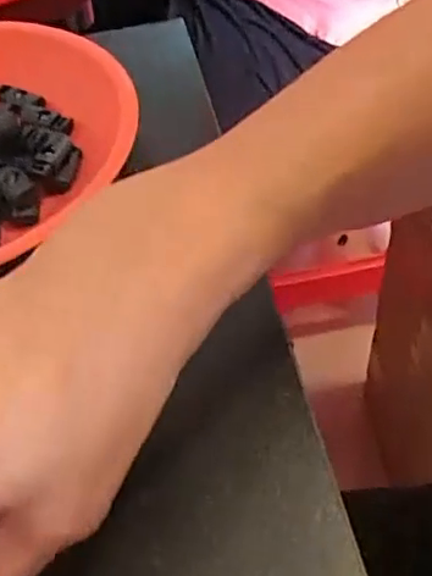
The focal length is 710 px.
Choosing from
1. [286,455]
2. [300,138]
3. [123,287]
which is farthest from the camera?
[286,455]

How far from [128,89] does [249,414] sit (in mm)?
178

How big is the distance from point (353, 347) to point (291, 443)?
84.2 centimetres

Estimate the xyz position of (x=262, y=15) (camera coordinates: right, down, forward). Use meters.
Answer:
(0.051, -0.294, 0.774)

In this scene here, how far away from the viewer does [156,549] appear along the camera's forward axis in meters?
0.238

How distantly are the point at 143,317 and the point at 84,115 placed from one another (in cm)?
21.1

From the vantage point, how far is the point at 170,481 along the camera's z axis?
0.816 feet

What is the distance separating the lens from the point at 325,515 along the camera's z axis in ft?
0.806

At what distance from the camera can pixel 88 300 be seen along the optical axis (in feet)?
0.628

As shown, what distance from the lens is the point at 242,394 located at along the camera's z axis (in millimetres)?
266

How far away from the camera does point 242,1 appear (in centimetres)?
78.0

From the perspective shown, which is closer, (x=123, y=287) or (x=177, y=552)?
(x=123, y=287)

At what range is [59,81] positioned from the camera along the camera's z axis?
0.387 m

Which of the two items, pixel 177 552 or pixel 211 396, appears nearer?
pixel 177 552

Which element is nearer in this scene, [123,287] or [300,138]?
[123,287]

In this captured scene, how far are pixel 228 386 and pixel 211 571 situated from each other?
66mm

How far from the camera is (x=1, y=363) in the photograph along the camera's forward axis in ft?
0.600

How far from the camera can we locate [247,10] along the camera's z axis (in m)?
0.774

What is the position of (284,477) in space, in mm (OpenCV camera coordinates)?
(24, 68, 252)

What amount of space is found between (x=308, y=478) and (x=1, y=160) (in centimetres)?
20.6

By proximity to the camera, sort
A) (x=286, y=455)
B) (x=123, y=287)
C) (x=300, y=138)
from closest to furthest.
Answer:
(x=123, y=287) < (x=300, y=138) < (x=286, y=455)

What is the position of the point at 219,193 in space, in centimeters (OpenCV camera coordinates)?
(0.1, -2.8, 21.4)
